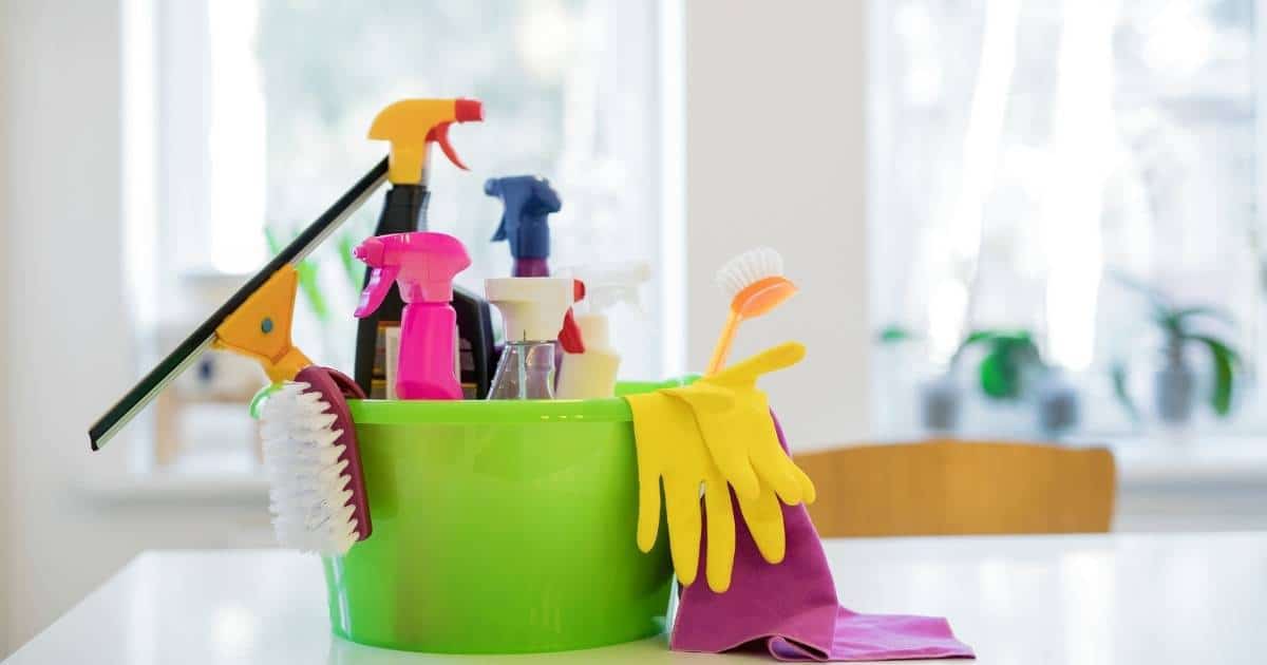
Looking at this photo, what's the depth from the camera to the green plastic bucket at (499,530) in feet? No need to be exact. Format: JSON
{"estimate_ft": 4}
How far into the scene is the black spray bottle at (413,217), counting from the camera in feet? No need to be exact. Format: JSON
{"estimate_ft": 5}
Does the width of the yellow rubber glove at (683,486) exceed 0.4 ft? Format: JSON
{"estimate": false}
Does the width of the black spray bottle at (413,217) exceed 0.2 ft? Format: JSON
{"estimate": true}
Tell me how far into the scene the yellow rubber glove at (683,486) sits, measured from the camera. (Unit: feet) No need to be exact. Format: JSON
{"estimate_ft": 4}
